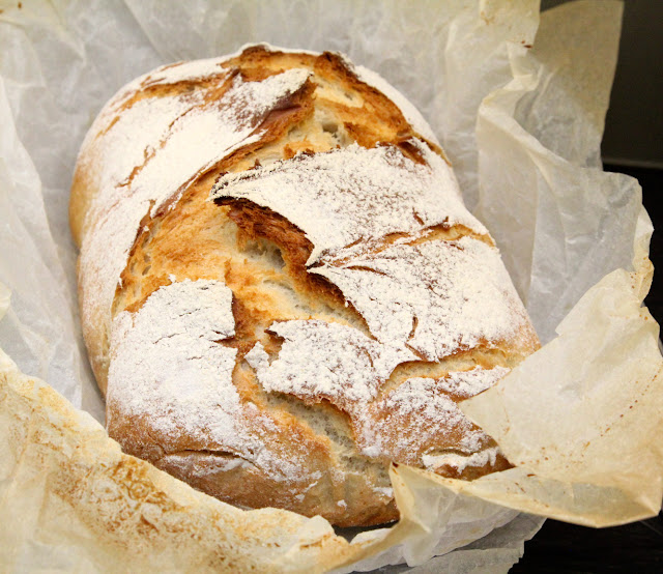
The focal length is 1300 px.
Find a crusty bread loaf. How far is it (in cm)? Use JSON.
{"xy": [286, 285], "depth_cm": 64.6}
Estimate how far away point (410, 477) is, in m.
0.544
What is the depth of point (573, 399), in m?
0.575
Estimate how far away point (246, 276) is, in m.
0.648
